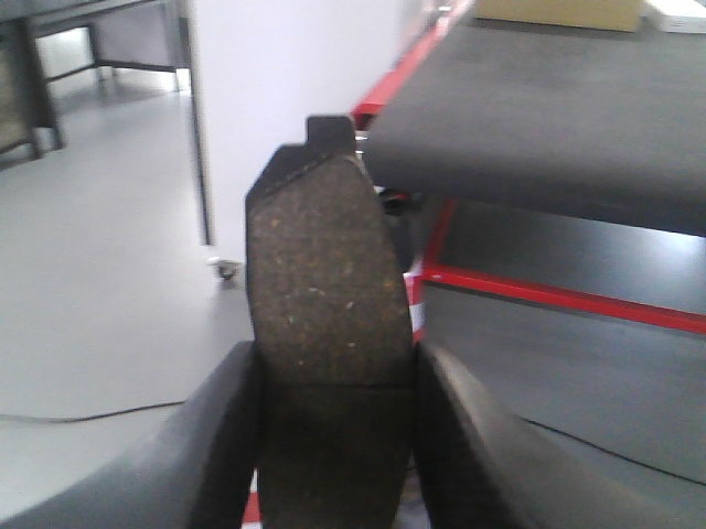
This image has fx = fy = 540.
**I'm trying to figure out if pixel (612, 316) or pixel (319, 100) is closer to the camera. Which?**
Pixel (319, 100)

**depth check: pixel (574, 390) beyond pixel (160, 292)? Answer yes or no.**
No

**Camera-to-pixel (269, 58) range (metres)?**
1.38 m

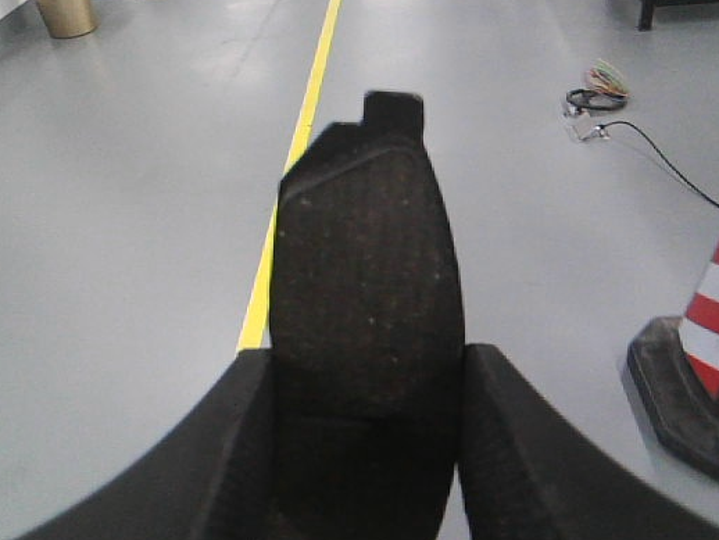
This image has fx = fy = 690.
**I'm trying to figure out if pixel (154, 512) or pixel (50, 499) is closer to the camera. Which?**
Pixel (154, 512)

**depth check: pixel (498, 132) beyond pixel (403, 350)? Answer yes or no.**
Yes

**Camera-to-pixel (222, 111) range (metres)?**
2.56 m

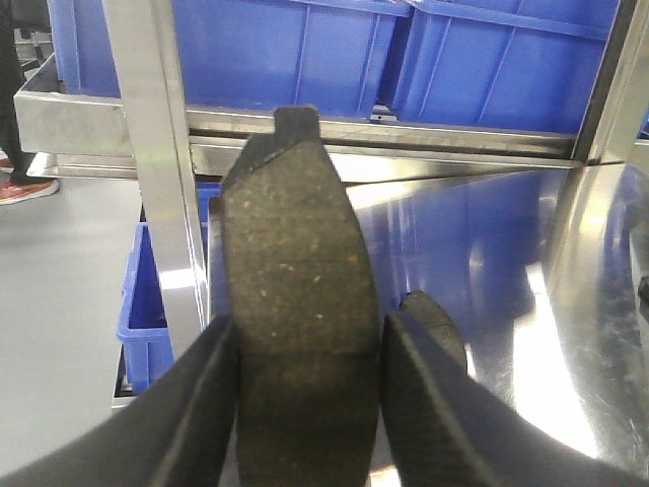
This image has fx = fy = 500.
**I'm trying to figure out if pixel (504, 385) or pixel (135, 253) is closer to the camera. Which?**
Pixel (504, 385)

**depth check: pixel (445, 105) beyond pixel (28, 265)? Answer yes or no.**
No

**Camera-to-pixel (560, 47) range (metres)?**
0.72 m

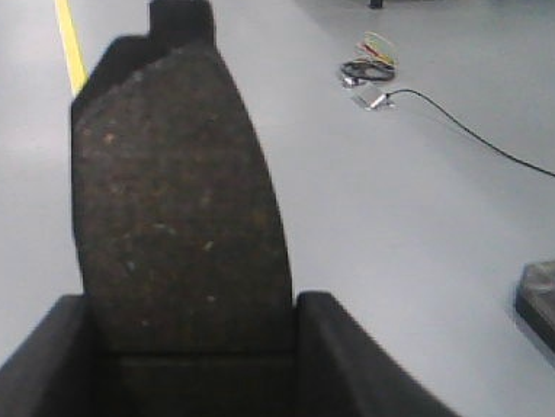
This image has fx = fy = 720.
**I'm trying to figure out if pixel (395, 127) or pixel (175, 122) is closer to the camera. Which?**
Pixel (175, 122)

**depth check: pixel (499, 144) beyond pixel (483, 281)? Answer yes or no.**
Yes

**Camera-to-pixel (363, 179) range (metres)?**
2.01 m

